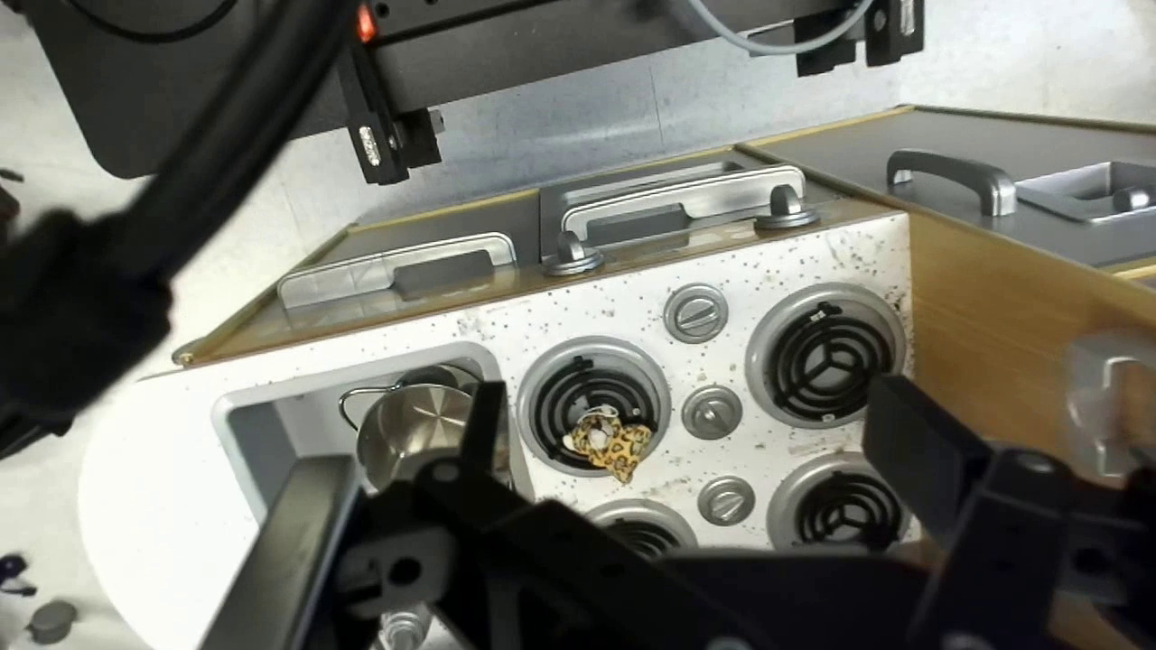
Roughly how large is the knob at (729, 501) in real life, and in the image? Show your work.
True size ≈ 5.1 cm
Edges: (698, 501), (754, 501)
Size in pixels = 754 − 698 = 56 px
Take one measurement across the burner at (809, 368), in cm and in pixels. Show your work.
True size ≈ 12.9 cm
Edges: (771, 414), (874, 293)
Size in pixels = √((874 − 771)² + (414 − 293)²) = 159 px
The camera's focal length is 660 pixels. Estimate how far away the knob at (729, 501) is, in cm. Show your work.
Distance from the camera = focal length × true size / size in pixels = 660 × 5.1 / 56 = 60.1 cm
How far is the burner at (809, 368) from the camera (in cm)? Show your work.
Distance from the camera = focal length × true size / size in pixels = 660 × 12.9 / 159 = 53.5 cm
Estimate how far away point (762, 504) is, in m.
0.598
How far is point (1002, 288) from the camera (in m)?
0.420
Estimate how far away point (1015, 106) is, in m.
1.032
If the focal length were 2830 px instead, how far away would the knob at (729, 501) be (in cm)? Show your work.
Distance from the camera = focal length × true size / size in pixels = 2830 × 5.1 / 56 = 257.7 cm
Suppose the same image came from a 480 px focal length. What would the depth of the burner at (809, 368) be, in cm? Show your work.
Distance from the camera = focal length × true size / size in pixels = 480 × 12.9 / 159 = 38.9 cm
